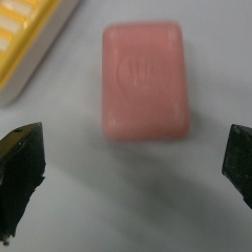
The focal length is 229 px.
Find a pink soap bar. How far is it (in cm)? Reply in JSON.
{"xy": [145, 81], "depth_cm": 13.9}
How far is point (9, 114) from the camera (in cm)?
17.5
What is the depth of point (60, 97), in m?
0.173
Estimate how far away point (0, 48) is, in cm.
17.3
